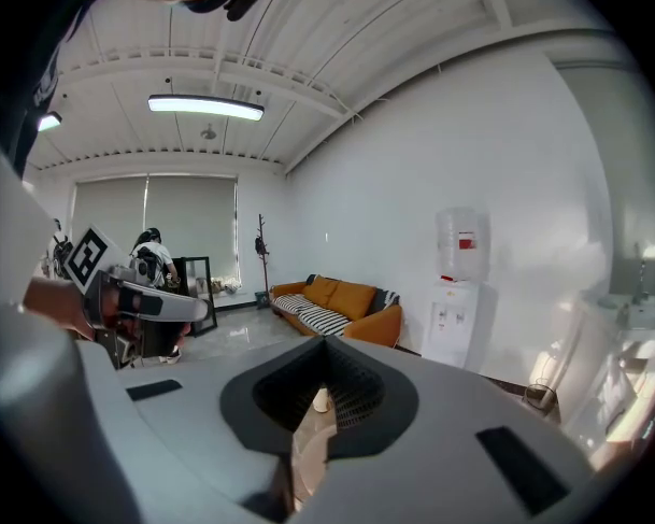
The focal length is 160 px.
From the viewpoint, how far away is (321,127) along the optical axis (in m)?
2.007

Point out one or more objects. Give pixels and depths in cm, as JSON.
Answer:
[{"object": "pale cup", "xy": [321, 397], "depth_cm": 50.4}]

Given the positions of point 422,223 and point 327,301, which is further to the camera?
point 327,301

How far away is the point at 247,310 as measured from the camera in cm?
281.2

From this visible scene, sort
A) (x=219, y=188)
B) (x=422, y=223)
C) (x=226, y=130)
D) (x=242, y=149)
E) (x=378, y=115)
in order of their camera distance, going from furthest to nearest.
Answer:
(x=219, y=188) > (x=242, y=149) > (x=226, y=130) > (x=378, y=115) > (x=422, y=223)

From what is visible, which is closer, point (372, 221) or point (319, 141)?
point (372, 221)

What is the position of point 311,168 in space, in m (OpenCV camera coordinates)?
(-0.281, -1.617, 2.569)

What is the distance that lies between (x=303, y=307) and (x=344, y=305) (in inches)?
22.20

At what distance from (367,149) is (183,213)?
3136 millimetres

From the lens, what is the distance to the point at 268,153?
8.622 ft

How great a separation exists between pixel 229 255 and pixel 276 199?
1.462 meters

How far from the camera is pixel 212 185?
100.12 inches

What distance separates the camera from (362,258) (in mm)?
1842

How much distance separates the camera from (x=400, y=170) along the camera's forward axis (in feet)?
4.458

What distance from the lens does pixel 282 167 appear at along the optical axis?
3.132 meters

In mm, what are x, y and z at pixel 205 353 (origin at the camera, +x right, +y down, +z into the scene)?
(-1356, 1023, 1430)

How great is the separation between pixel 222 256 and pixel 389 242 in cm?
284.5

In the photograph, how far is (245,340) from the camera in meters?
1.800
